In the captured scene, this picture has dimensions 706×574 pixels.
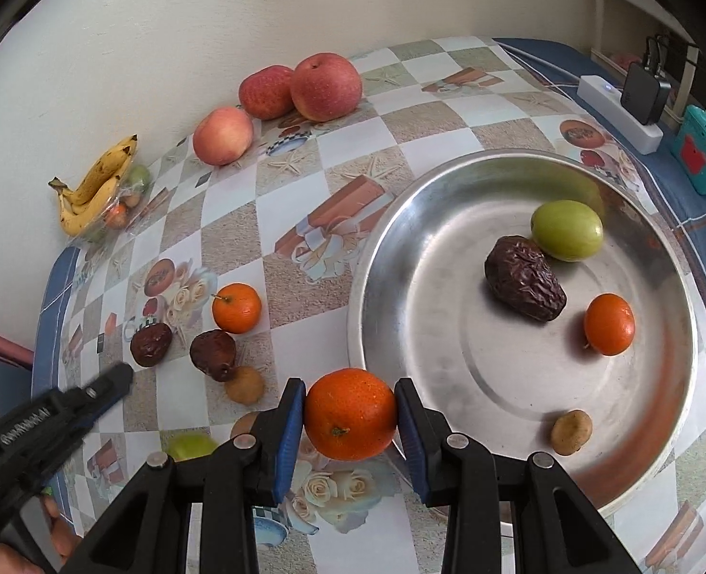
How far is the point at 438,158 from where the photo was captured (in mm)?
209

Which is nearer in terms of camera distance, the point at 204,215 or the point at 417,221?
the point at 417,221

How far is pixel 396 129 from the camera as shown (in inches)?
9.23

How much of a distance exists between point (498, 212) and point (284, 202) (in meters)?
0.167

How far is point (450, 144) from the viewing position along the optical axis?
21.0 cm

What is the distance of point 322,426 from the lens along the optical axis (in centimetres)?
9.8

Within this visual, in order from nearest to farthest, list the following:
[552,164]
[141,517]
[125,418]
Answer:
1. [141,517]
2. [552,164]
3. [125,418]

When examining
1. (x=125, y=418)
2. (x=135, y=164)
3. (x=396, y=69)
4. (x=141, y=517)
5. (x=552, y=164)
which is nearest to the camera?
(x=141, y=517)

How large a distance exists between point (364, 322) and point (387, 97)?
26.1cm

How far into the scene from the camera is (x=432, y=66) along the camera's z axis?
281mm

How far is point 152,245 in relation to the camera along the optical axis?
283mm

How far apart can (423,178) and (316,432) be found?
0.154 meters

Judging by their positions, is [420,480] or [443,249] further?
[443,249]

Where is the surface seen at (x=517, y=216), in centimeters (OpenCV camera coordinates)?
(11.3, -5.1, 17.8)

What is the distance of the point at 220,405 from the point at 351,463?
4.15 inches

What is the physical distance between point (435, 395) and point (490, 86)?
0.320 metres

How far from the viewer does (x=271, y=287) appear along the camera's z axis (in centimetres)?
21.3

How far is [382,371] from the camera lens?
14.7 centimetres

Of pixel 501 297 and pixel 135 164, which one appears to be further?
pixel 135 164

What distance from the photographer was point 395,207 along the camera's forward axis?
6.70 inches

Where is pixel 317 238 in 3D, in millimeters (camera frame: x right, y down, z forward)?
(-26, -36, 215)

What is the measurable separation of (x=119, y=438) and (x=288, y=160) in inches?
13.06

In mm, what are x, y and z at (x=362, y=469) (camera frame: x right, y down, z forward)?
(6, 105, 147)
